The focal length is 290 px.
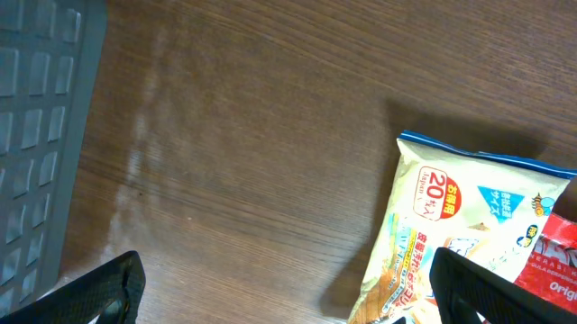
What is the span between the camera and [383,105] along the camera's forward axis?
9.73 inches

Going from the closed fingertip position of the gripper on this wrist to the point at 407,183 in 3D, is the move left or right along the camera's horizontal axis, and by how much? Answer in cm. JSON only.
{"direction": "right", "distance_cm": 9.5}

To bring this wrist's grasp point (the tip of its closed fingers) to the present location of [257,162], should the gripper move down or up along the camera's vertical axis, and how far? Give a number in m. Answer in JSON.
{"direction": "up", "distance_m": 0.034}

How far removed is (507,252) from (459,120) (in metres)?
0.109

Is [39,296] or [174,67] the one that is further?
[39,296]

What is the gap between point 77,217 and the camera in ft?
0.938

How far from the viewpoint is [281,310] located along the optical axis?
295mm

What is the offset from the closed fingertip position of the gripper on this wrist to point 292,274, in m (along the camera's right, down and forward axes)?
(0.004, 0.075, 0.190)

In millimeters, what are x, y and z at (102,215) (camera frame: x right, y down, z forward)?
(-183, 52, 284)

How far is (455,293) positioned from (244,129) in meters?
0.208

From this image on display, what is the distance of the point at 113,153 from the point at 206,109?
99 millimetres

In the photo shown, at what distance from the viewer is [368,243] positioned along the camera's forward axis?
0.274m

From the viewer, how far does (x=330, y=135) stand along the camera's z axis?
0.837 ft

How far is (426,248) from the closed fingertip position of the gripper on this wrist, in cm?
17.2

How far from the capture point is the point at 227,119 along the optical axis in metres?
0.257

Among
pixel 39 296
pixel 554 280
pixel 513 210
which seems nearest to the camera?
pixel 513 210

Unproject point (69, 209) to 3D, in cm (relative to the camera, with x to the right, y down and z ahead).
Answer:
(-21.5, 4.6, 28.4)

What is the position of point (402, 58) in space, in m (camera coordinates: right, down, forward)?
(0.092, -0.086, 0.238)

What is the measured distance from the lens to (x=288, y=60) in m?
0.244

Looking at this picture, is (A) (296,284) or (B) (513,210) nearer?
(B) (513,210)

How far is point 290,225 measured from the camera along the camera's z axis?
0.275 m

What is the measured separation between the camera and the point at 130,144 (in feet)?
0.878

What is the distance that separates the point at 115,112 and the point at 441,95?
11.17 inches

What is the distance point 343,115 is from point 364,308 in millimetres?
172

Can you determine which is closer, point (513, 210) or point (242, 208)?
point (513, 210)

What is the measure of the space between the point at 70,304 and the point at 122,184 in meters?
0.239

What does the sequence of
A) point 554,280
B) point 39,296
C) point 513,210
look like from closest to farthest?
point 513,210, point 554,280, point 39,296
